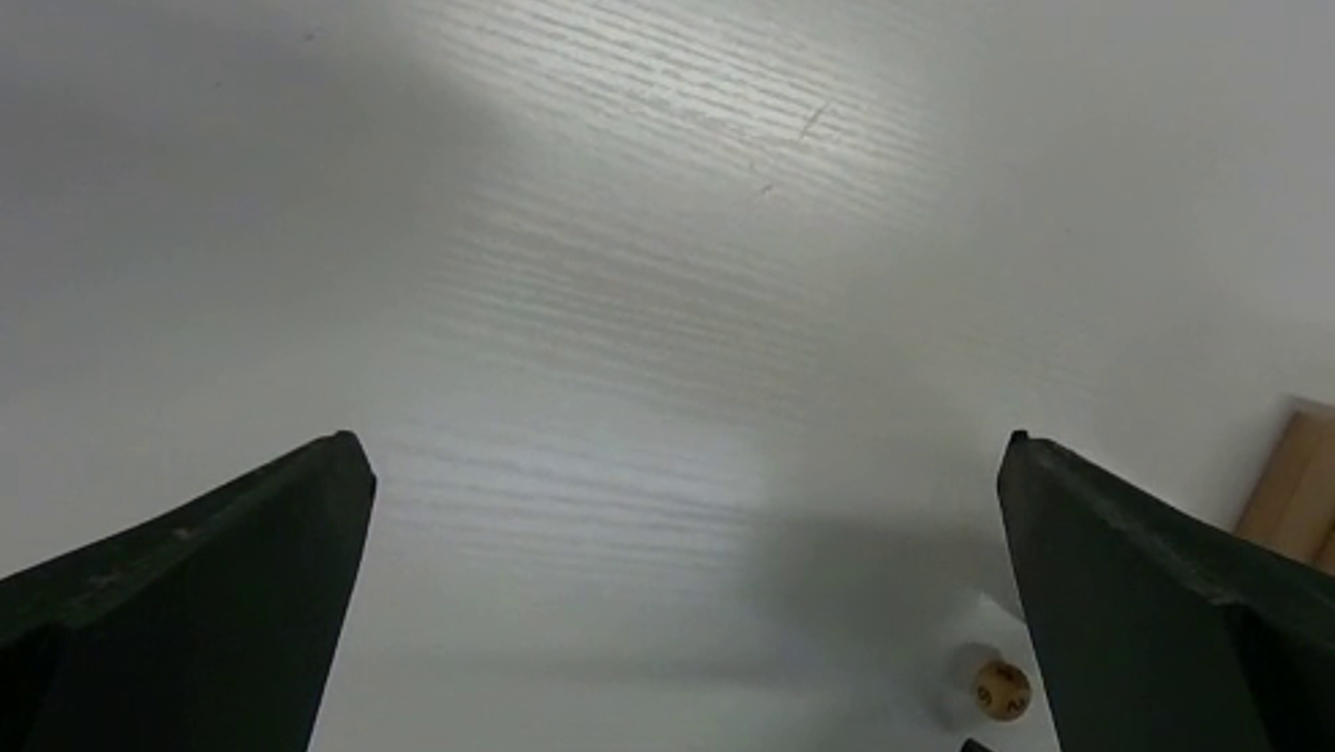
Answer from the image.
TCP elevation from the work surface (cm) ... 12.4
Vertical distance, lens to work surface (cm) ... 24.6
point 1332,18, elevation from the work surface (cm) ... 0.0
